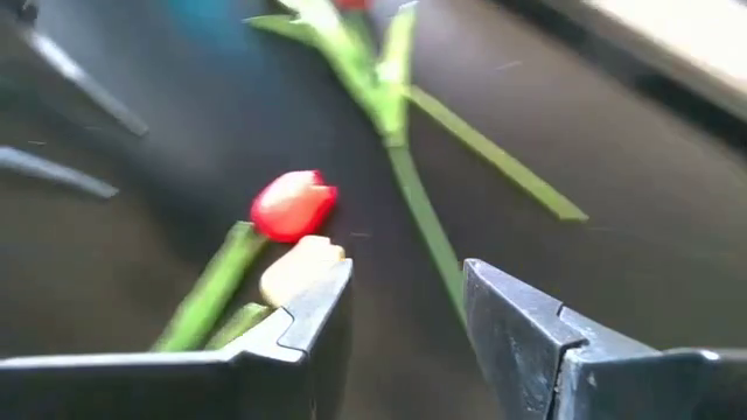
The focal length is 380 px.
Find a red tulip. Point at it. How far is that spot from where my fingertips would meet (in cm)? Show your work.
Where the fingertips would meet: pixel (417, 273), depth ≈ 10.9 cm
Red tulip: pixel (294, 203), depth ≈ 21.8 cm
Ahead = object depth - fingertip depth = 21.8 - 10.9 = 10.9 cm
Right of the fingertips ≈ -6.0 cm
Down from the fingertips ≈ -2.2 cm
Distance = sqrt(ahead^2 + right^2 + down^2) = sqrt(10.9^2 + (-6.0)^2 + (-2.2)^2) = 12.6 cm
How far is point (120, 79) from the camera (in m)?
0.293
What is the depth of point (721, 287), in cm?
21.1
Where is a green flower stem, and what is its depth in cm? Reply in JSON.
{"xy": [201, 308], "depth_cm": 21.8}
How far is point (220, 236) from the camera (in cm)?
24.5
